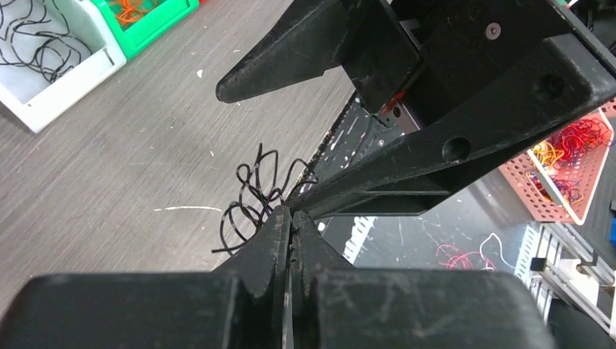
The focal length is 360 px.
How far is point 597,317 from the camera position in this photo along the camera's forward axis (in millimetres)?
782

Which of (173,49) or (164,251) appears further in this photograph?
(173,49)

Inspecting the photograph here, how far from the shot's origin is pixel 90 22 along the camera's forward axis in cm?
34.4

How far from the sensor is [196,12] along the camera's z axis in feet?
1.546

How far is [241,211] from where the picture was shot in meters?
0.461

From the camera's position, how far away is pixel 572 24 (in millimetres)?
109

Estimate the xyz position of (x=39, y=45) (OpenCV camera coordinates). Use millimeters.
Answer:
(-289, -139, 371)

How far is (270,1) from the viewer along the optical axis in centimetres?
53.2

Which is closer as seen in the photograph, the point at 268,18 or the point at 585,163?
the point at 268,18

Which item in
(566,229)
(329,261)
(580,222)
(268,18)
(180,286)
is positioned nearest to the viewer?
(180,286)

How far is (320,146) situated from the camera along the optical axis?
1.771 ft

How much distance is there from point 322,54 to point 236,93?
0.050 m

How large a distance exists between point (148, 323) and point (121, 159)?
1.375ft

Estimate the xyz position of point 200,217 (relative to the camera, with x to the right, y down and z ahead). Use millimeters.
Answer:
(-130, 52, 434)

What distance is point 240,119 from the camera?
0.480 metres

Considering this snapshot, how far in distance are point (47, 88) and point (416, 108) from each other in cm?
34.5

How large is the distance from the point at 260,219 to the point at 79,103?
0.815ft

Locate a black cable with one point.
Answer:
[251,200]
